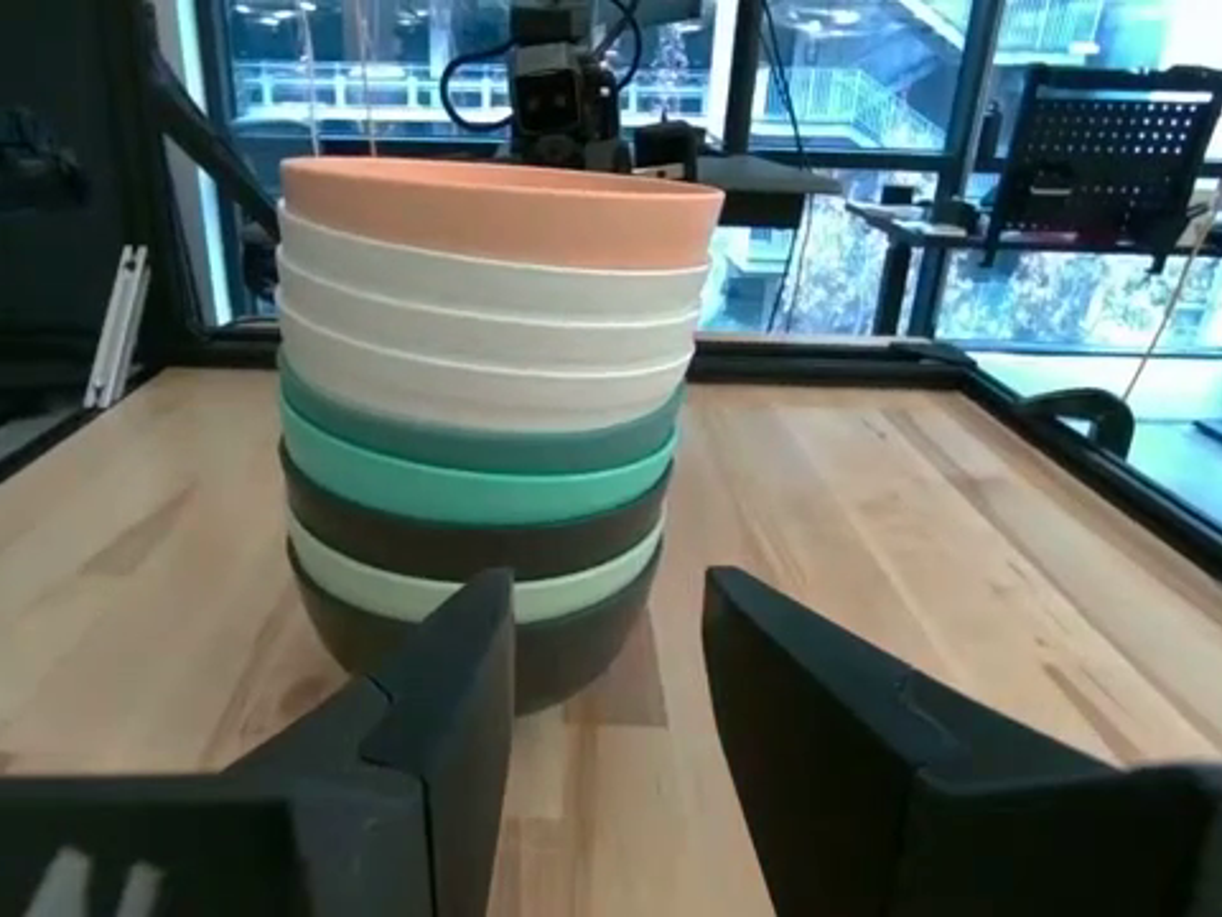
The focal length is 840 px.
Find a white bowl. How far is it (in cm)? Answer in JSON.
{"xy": [413, 276], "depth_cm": 22.9}
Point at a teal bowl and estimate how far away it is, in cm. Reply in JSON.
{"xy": [418, 492], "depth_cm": 25.5}
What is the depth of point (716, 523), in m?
0.51
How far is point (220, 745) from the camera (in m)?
0.33
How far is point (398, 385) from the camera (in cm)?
24.3
